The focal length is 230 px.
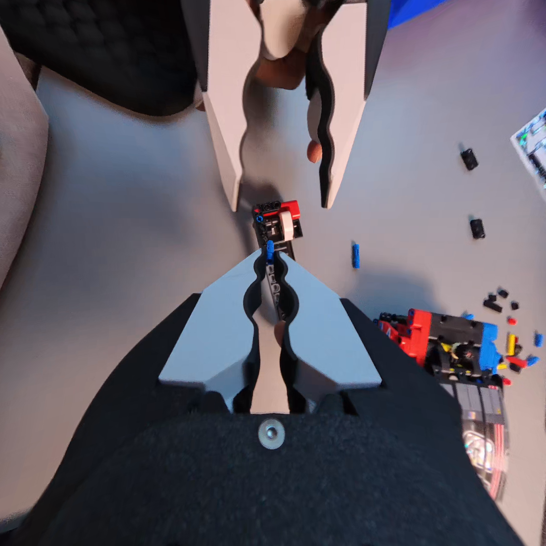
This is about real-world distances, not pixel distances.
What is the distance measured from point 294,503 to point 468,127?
37.2 cm

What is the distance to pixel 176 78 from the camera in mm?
180

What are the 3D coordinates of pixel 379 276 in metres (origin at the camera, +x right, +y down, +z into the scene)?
(0.108, 0.004, 0.234)

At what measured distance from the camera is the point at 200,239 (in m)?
0.198

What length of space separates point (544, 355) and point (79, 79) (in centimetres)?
54.6

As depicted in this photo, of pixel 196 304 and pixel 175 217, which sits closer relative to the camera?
pixel 196 304

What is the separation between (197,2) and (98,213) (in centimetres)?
15.0

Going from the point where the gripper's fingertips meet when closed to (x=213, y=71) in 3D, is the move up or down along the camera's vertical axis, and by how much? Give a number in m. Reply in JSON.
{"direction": "up", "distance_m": 0.087}

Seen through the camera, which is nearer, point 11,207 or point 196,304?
point 196,304

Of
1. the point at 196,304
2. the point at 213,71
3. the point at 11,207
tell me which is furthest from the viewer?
the point at 11,207

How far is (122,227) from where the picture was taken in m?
0.186

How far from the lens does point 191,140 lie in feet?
0.648

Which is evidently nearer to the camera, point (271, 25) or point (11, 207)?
point (271, 25)

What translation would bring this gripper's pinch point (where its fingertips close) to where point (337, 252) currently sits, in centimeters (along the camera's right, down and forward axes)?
(6.3, -0.6, 7.2)

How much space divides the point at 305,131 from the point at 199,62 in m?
0.130

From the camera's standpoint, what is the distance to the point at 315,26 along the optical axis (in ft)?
0.440

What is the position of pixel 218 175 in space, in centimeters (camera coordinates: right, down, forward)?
(-4.8, -8.6, 20.2)

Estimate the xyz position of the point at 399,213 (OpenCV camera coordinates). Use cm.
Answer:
(13.2, -6.2, 24.0)

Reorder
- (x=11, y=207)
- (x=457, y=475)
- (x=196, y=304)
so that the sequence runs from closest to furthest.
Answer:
(x=457, y=475)
(x=196, y=304)
(x=11, y=207)

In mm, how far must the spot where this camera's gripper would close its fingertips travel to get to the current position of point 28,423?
222

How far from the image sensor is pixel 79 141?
18.0cm

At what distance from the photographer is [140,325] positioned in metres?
0.187

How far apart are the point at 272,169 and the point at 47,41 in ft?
0.588

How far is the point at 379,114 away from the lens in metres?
0.237

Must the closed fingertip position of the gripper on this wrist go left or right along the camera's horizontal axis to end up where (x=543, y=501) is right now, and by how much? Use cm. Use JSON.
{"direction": "right", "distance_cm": 32.2}

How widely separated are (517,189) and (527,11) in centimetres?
22.2

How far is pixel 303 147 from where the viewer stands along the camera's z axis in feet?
0.719
